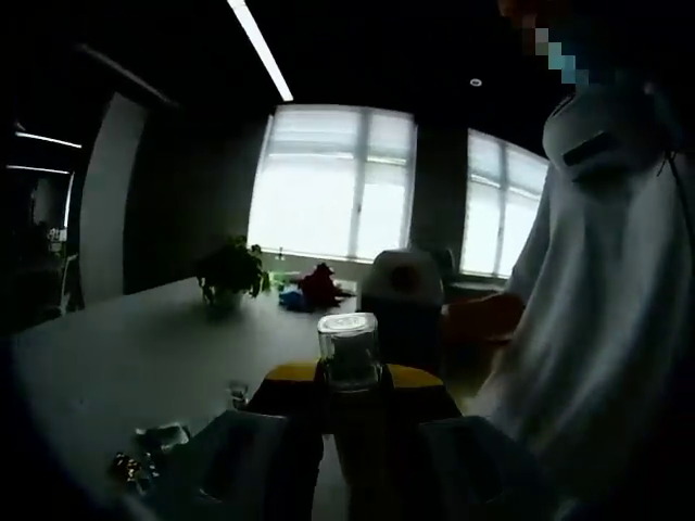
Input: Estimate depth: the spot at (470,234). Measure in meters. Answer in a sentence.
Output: In this image, the depth of the spot at (470,234) is roughly 2.48 m.
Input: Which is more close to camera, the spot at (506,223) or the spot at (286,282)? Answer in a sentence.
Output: Of the spot at (286,282) and the spot at (506,223), the one nearer the lens is the spot at (286,282).
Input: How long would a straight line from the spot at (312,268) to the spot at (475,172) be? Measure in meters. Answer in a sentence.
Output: The straight-line distance between the spot at (312,268) and the spot at (475,172) is 2.28 m.
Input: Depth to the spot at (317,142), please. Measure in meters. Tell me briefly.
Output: The spot at (317,142) is at a depth of 2.41 m.
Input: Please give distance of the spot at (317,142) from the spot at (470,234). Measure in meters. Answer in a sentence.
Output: Between the spot at (317,142) and the spot at (470,234), the distance is 2.11 m.
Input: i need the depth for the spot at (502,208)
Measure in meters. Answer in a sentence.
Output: Along the camera's viewing axis, the spot at (502,208) is 2.45 m out.
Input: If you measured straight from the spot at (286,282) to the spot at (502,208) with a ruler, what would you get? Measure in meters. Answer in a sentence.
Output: Taking depth into account, the spot at (286,282) and the spot at (502,208) are 2.68 m apart.
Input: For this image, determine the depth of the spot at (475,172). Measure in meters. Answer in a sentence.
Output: The distance between the lens and the spot at (475,172) is 2.39 m.
